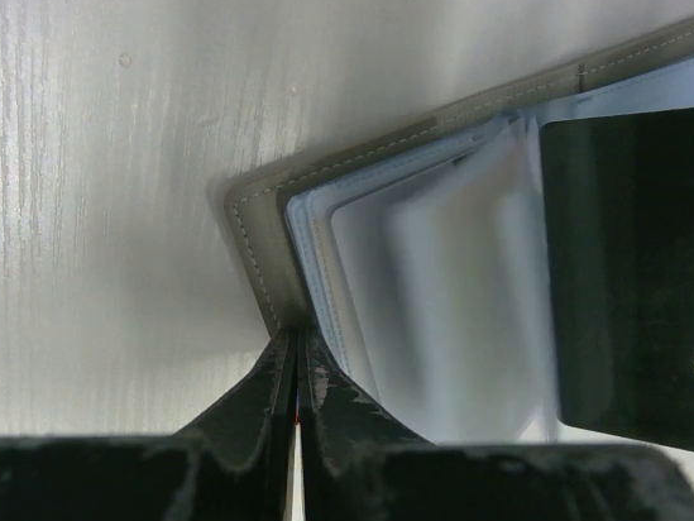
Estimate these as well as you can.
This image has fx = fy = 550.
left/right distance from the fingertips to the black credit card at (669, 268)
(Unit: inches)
Something like 3.6 in to the right.
